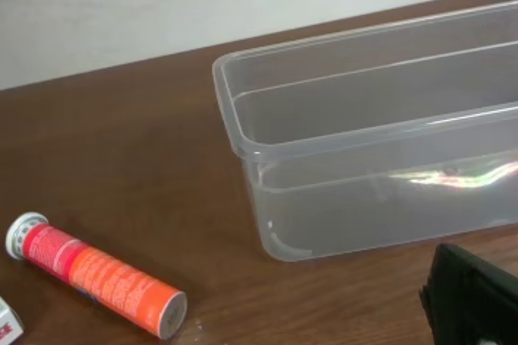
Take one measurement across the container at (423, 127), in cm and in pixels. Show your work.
True size ≈ 14.8 cm
Edges: (437, 16), (475, 228)
Apparent size = √((475 − 437)² + (228 − 16)²) = 215 px
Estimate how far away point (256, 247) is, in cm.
31.8
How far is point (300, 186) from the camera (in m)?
0.26
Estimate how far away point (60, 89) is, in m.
0.59
